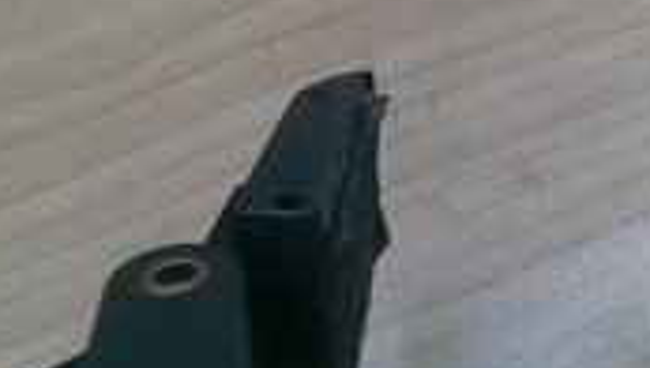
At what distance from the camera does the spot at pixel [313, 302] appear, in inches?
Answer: 3.1 inches
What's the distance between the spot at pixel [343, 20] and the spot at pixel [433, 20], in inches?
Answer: 0.8 inches
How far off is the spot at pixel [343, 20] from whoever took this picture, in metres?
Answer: 0.175 metres
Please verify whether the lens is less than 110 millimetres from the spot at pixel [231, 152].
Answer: No
